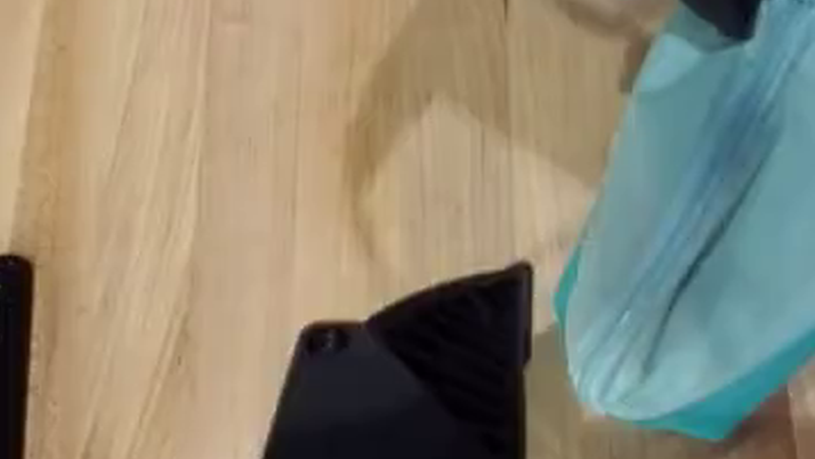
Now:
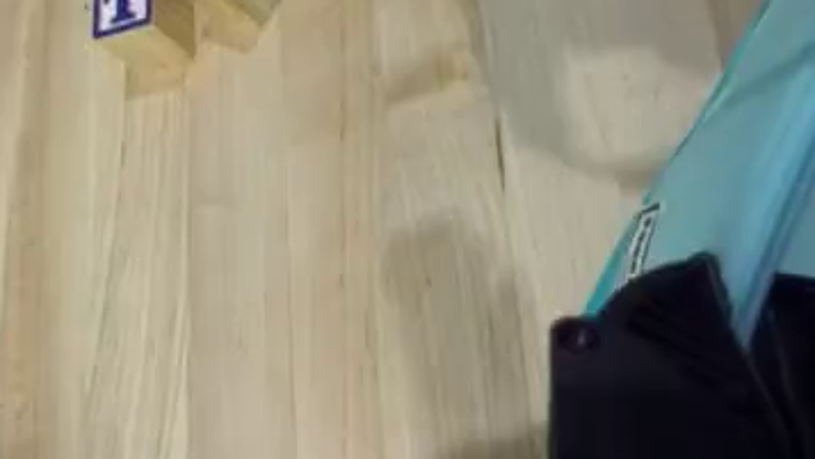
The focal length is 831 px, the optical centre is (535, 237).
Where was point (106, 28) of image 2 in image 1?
out of view
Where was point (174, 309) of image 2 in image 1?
[190, 113]
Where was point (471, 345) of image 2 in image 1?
[463, 156]
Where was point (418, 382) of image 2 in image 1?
[411, 186]
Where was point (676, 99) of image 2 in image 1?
out of view
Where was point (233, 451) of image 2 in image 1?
[236, 240]
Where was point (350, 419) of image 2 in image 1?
[345, 216]
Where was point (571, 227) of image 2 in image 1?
[567, 53]
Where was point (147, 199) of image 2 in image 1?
[171, 14]
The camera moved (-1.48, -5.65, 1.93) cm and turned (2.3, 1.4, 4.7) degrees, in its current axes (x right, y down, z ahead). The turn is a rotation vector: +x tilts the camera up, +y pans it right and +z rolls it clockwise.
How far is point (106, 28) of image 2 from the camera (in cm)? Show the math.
Match in image 1: out of view, so can't triangulate
Depth by eye ≈ 35.6 cm
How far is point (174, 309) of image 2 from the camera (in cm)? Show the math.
Match in image 1: (190, 113)
Lens distortion: small
Corrected for the turn = (190, 113) rotated by (-2.3, -1.4, -4.7) degrees = (160, 175)
Shift in y = 175 - 309 = -134 px
Pixels from centre = 175 - 237 = -62 px
Depth = (focal length · move down - pixels from centre · move ahead) / shift = (831 · (-5.65) - (-62) · 1.93) / (-134) = (-4695.15 - (-119.66)) / (-134) = -4575.49 / (-134) = 34.1 cm
